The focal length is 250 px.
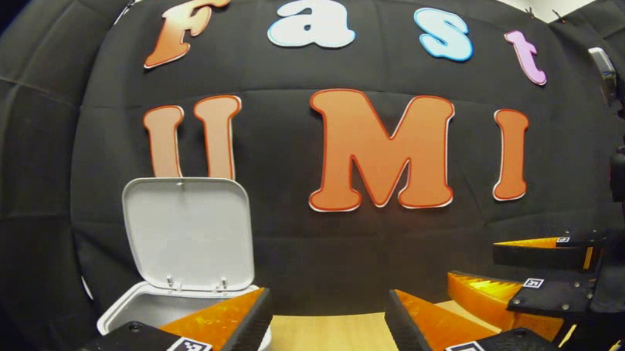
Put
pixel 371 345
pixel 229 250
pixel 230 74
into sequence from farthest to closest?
pixel 230 74, pixel 371 345, pixel 229 250

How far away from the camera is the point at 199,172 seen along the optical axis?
2.074 ft

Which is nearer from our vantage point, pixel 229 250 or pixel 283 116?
pixel 229 250

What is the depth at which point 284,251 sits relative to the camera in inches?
24.83

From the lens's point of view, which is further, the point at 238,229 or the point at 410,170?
the point at 410,170

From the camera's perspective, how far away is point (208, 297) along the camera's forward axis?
353 mm

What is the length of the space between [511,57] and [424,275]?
90.7 centimetres

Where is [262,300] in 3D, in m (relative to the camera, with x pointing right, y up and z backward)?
(-0.031, -0.085, -0.129)

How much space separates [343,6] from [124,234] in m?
1.11

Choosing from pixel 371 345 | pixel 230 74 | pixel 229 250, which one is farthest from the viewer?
pixel 230 74

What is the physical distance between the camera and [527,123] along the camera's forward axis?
0.57 meters

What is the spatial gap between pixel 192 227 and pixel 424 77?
69.3 centimetres

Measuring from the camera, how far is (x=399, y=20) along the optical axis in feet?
1.95

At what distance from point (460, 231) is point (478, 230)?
0.236ft

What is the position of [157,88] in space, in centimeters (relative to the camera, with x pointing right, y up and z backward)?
(-50.3, 31.5, -63.4)

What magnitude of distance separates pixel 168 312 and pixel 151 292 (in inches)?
2.46

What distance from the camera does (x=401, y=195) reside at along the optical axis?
602 millimetres

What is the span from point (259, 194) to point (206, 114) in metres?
0.28

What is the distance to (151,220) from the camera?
33.9 cm

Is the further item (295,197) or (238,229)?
(295,197)

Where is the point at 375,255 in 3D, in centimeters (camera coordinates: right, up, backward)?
(16.8, -24.9, -62.3)

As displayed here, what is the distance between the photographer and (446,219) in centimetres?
60.4

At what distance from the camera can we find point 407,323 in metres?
0.09
